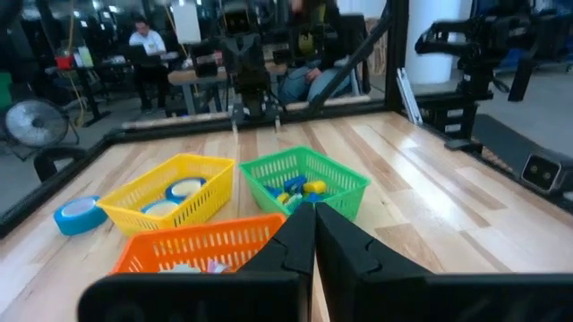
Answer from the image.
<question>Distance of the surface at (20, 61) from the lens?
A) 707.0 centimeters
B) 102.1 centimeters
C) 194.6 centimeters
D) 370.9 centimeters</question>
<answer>D</answer>
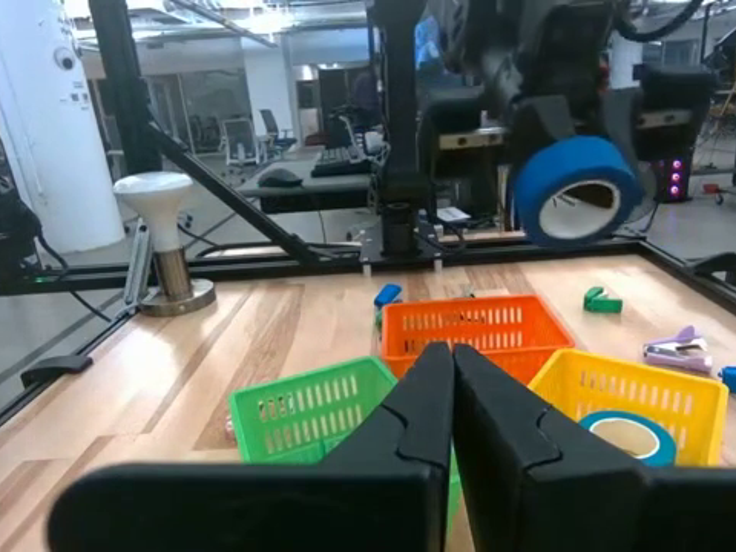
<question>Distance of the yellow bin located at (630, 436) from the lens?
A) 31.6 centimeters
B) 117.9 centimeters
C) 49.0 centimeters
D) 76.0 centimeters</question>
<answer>A</answer>
